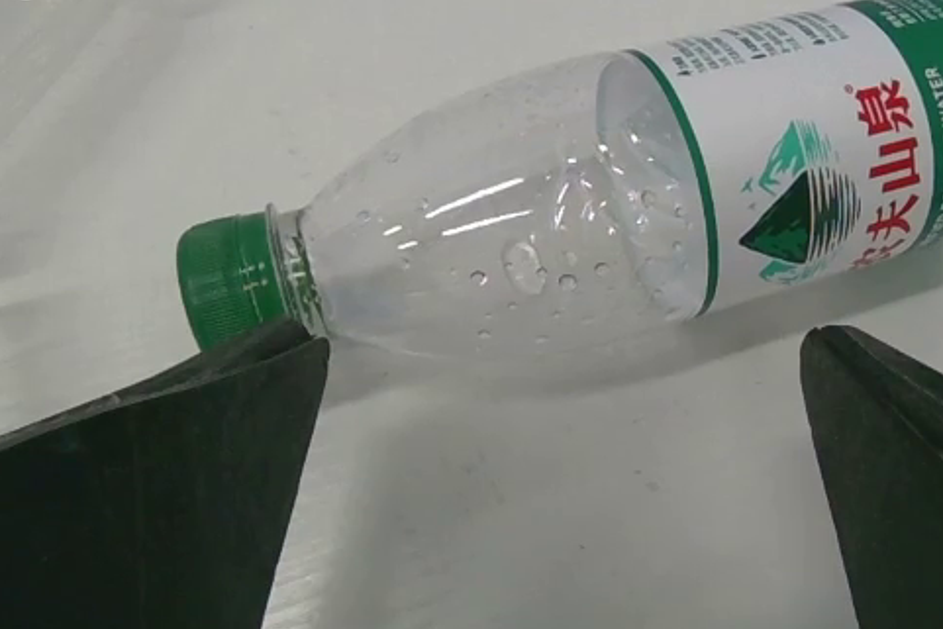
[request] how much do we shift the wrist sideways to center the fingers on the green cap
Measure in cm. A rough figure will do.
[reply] left by 7 cm
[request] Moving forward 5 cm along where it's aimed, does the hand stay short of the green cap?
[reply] no
